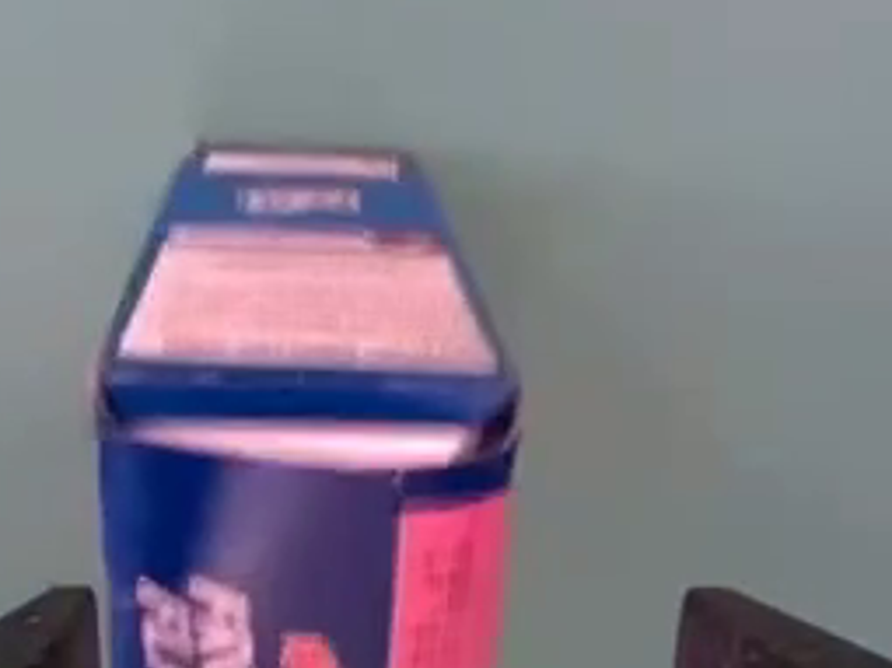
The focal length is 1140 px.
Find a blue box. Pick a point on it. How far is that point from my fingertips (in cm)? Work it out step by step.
Where the fingertips would meet: at (395, 636), depth ≈ 11.0 cm
Blue box: at (302, 550), depth ≈ 10.5 cm
Ahead = object depth - fingertip depth = 10.5 - 11.0 = -0.5 cm
Right of the fingertips ≈ -0.9 cm
Down from the fingertips ≈ -0.9 cm
Distance = sqrt(ahead^2 + right^2 + down^2) = sqrt((-0.5)^2 + (-0.9)^2 + (-0.9)^2) = 1.4 cm
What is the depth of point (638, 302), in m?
0.214
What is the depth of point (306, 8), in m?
0.191
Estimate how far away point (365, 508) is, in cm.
10.3
